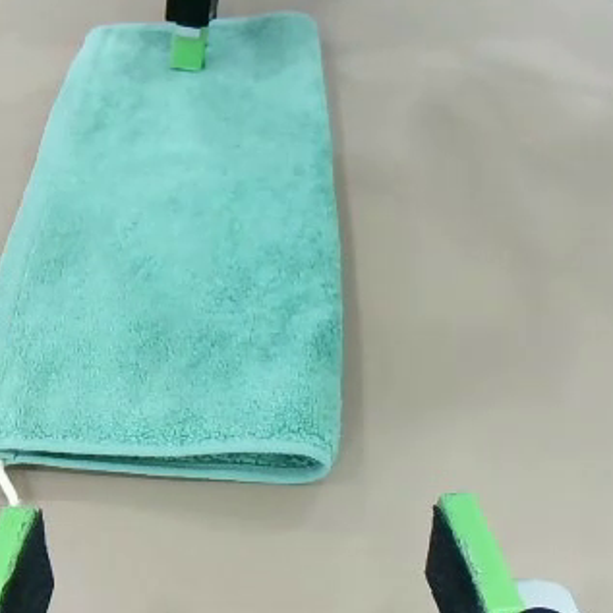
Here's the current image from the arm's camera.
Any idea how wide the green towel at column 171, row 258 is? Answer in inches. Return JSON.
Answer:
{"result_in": 7.2}
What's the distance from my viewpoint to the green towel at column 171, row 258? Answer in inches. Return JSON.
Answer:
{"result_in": 14.5}
